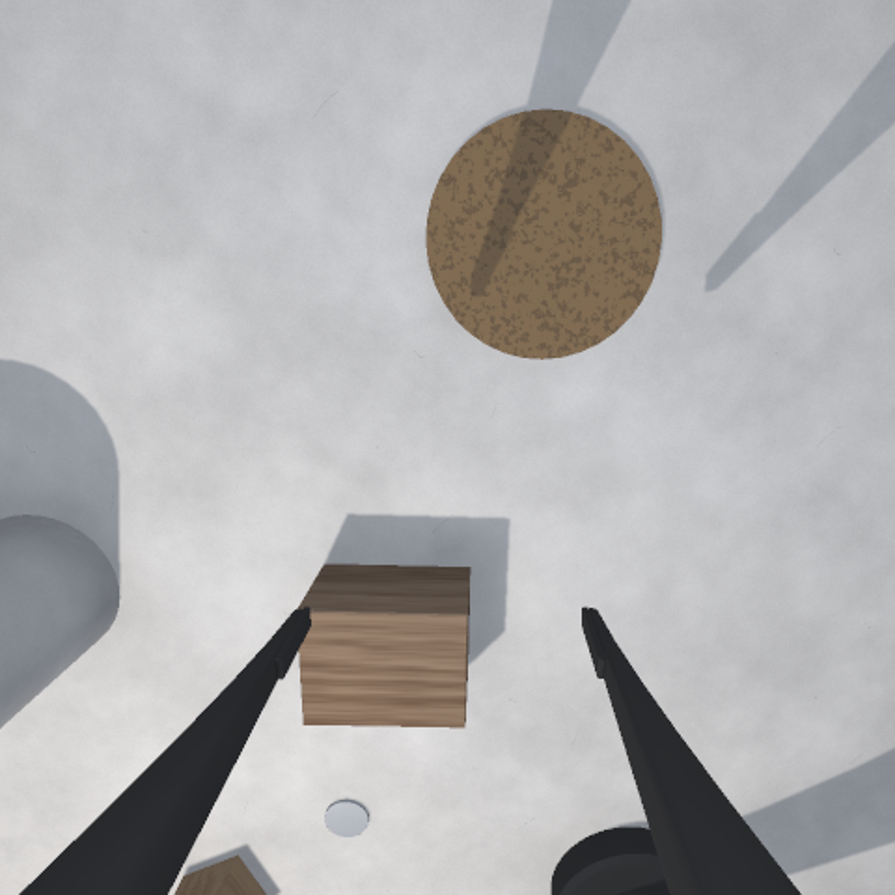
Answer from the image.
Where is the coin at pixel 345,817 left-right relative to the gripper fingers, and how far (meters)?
It's 0.069 meters left.
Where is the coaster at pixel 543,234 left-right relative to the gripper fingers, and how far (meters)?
It's 0.037 meters right.
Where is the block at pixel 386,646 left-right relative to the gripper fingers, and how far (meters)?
It's 0.032 meters left.
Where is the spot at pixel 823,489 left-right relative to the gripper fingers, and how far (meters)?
It's 0.180 meters right.
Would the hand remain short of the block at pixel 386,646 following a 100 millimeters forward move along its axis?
Nope
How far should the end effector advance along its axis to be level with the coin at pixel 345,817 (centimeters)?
About 12.2 centimeters along the axis.
